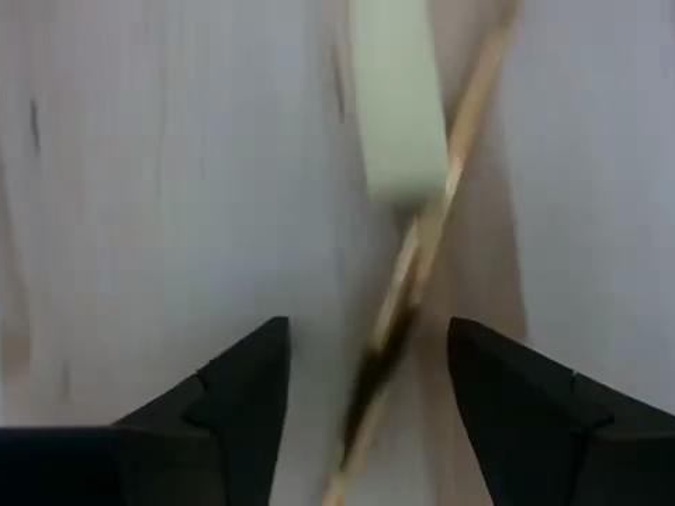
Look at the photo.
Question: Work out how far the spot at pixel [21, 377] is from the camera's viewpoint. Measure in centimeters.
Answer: 10.8

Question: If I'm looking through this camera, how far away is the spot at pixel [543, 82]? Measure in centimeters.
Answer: 10.9

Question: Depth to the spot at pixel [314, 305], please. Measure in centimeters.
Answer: 10.8

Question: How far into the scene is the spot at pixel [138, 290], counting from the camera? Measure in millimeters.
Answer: 109

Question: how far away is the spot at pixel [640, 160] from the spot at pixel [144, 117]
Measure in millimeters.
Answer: 119

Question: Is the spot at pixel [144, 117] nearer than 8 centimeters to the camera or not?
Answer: No

